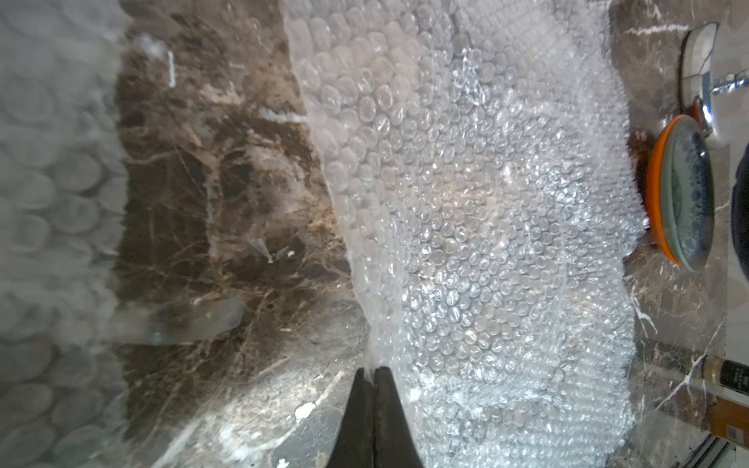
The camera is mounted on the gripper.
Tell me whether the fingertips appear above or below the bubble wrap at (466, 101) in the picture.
below

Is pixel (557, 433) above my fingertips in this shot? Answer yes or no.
no

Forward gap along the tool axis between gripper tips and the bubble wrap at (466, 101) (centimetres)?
11 cm

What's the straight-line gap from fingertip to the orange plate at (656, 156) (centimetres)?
34 cm

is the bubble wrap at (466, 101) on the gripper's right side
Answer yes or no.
yes

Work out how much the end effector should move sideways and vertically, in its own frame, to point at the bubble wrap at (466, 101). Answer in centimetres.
6 cm right, 8 cm up

